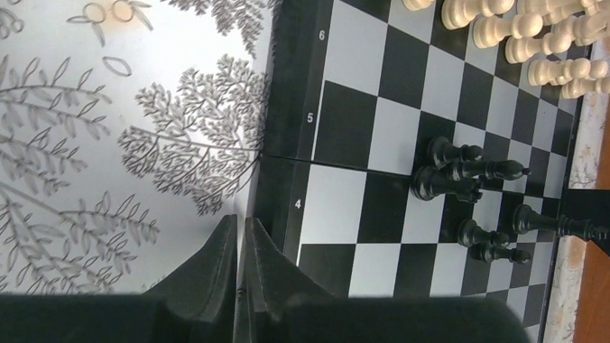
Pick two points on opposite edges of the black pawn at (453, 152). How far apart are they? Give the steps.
Physical size: about 2.9 cm
Edges: (427, 152), (482, 152)
Size in the image = 482 - 427 = 55 px
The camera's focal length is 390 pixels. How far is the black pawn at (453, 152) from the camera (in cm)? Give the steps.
Distance from the camera = focal length * physical size / size in the image = 390 * 2.9 / 55 = 20.6 cm
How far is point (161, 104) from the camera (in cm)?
13.4
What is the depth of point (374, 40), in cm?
17.4
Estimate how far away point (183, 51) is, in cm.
13.6
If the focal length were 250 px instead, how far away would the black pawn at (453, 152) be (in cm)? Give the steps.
Distance from the camera = focal length * physical size / size in the image = 250 * 2.9 / 55 = 13.2 cm
